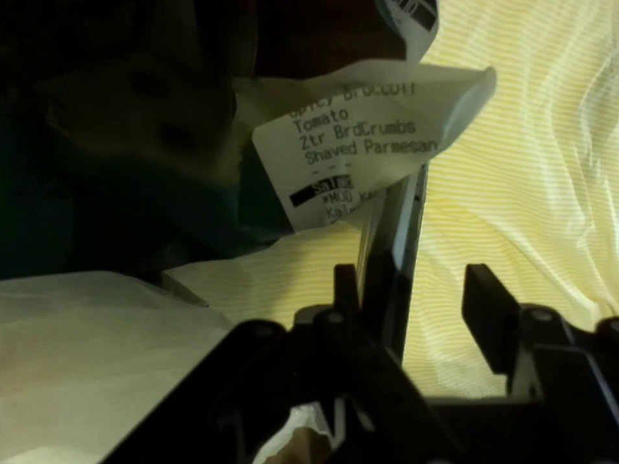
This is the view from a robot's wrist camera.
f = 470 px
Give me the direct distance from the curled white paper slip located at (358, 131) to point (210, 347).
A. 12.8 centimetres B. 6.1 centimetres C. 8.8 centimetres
C.
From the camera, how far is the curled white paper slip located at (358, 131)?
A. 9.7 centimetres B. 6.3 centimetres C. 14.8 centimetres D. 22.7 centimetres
C.
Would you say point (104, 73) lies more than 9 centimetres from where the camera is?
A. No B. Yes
B.
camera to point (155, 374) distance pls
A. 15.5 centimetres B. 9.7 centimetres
A.
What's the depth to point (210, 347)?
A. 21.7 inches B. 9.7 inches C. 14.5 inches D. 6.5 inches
D.
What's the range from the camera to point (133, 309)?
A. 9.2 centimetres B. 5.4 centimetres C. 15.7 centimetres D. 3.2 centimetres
C.
